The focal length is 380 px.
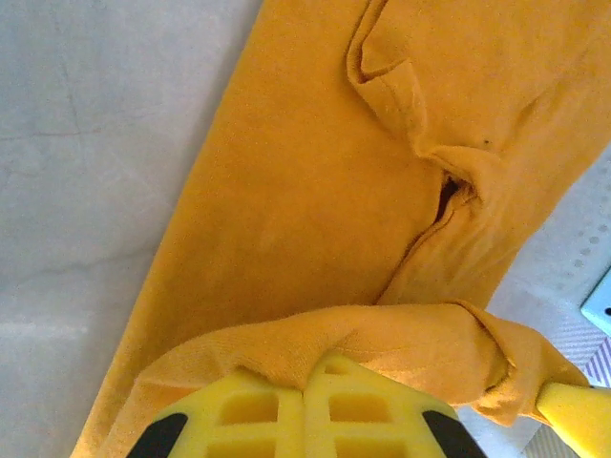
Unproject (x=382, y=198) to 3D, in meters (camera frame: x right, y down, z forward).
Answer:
(0.033, -0.013, 0.152)

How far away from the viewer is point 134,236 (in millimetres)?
112

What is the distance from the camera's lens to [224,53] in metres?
0.104

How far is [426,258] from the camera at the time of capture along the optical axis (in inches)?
6.57

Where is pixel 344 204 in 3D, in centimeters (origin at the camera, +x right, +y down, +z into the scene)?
(1.7, -1.0, 14.6)

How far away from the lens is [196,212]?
4.63 inches

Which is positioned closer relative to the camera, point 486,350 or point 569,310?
point 486,350

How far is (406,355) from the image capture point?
12.2cm

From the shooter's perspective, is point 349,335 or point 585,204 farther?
point 585,204

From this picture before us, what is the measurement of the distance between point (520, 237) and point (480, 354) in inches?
3.03

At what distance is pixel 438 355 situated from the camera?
133mm

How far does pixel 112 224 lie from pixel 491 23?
5.56 inches

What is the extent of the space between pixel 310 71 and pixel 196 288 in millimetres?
81

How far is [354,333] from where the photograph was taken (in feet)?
0.347

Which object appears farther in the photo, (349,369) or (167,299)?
(167,299)

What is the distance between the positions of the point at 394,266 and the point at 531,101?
8.8cm

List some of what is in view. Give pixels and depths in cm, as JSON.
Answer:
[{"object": "shirt", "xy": [305, 190], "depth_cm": 13.6}]

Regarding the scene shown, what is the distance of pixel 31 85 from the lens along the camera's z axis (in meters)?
0.085
